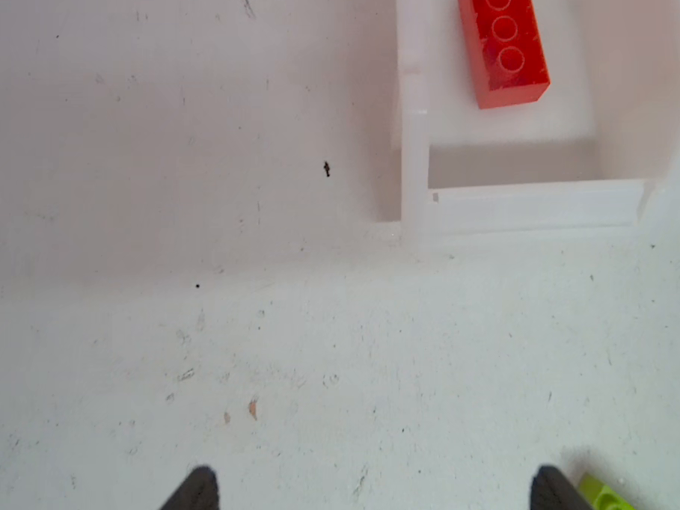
[INFO] closest to lens, the surface at (407,51) or the surface at (119,50): surface at (407,51)
[INFO] distance from the surface at (265,357) to the surface at (119,50) (millimetres): 172
[INFO] range the surface at (416,167) to the surface at (290,383) (millimetres): 115
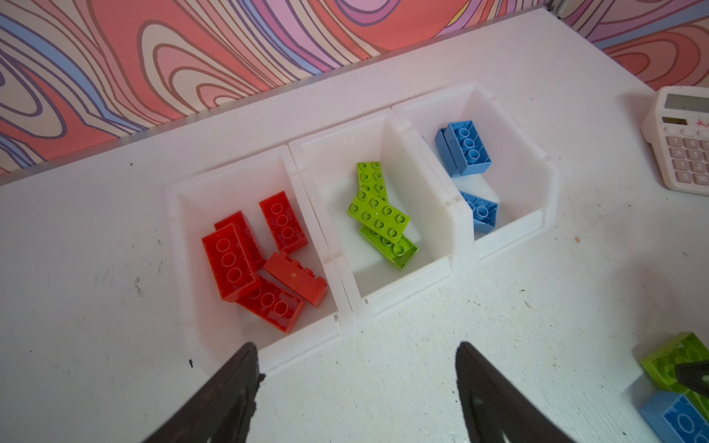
[INFO] closest to lens, the surface at (246,97) or the surface at (521,375): surface at (521,375)
[INFO] distance from the surface at (187,83) to the surface at (246,97) (millimetres): 83
[INFO] range the surface at (610,395) to the surface at (383,213) (millimetres): 274
